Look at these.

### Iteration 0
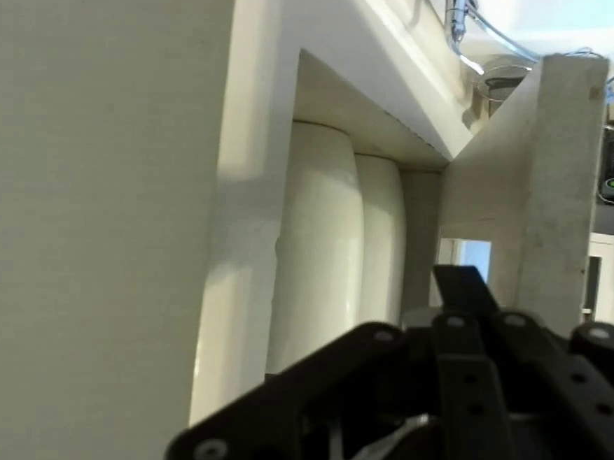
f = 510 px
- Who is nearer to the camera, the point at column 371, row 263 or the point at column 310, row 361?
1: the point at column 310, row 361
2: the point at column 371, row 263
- 1
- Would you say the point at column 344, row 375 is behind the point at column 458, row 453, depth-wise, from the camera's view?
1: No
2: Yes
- 2
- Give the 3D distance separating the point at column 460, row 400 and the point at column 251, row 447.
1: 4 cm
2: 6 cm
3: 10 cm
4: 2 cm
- 1
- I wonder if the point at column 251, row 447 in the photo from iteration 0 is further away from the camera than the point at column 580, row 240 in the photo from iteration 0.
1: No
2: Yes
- 1

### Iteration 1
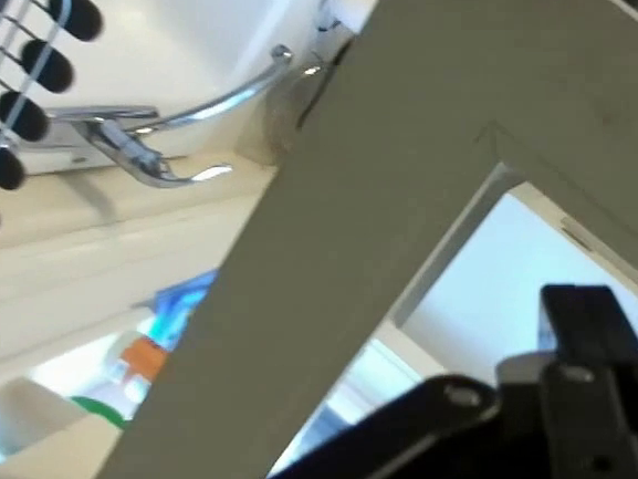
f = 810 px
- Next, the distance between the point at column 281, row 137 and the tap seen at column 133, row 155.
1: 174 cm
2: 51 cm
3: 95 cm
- 2
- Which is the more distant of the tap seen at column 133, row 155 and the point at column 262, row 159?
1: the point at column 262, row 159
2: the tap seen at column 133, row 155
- 1
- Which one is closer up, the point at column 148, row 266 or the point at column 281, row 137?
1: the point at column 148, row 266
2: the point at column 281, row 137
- 1
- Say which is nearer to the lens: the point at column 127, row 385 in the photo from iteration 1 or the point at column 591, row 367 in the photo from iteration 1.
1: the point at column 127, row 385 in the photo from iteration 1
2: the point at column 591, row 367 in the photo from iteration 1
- 2
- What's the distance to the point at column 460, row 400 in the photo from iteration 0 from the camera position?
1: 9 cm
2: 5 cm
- 1
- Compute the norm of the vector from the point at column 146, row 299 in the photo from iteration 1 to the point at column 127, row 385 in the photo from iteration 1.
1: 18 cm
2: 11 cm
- 2
